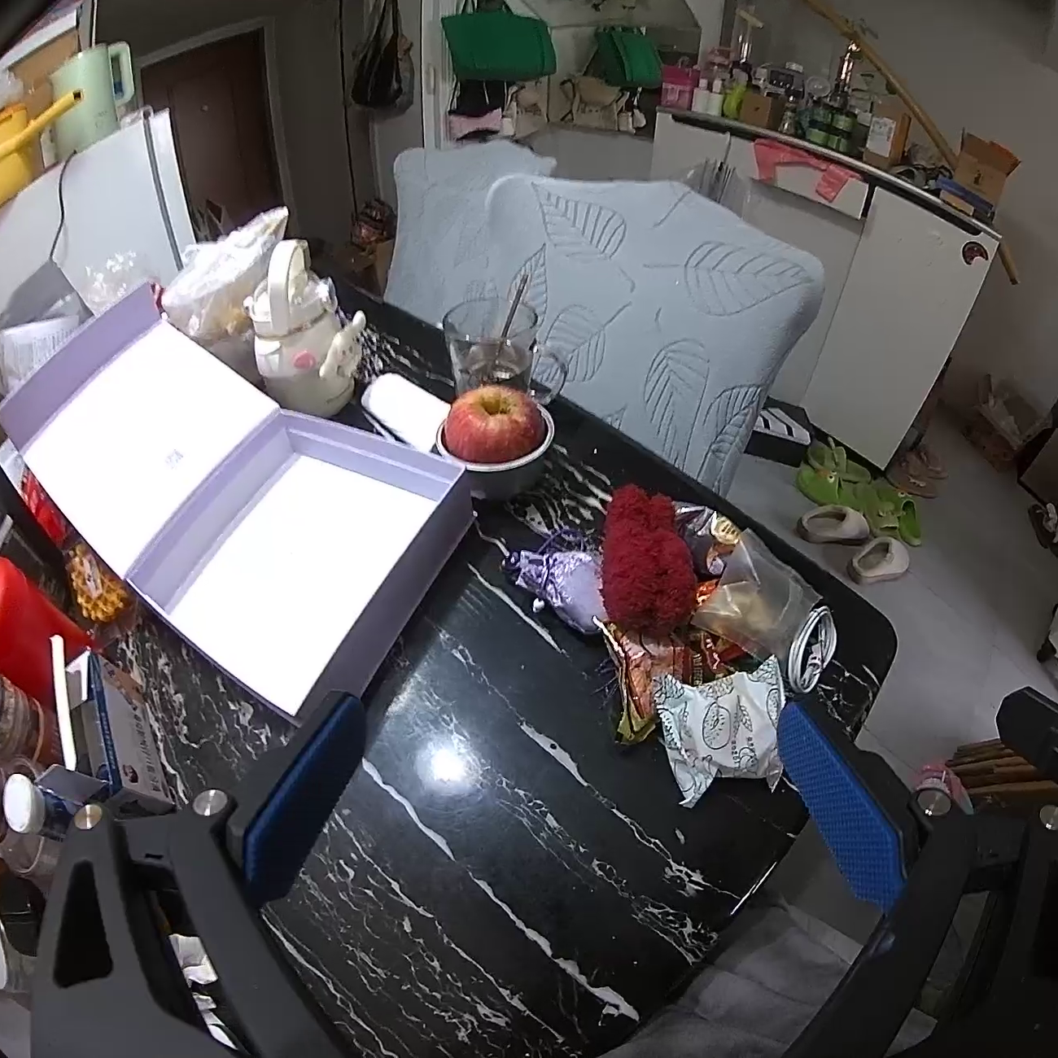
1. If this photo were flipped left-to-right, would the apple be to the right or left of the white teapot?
left
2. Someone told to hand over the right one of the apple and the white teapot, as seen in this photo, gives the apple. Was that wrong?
no
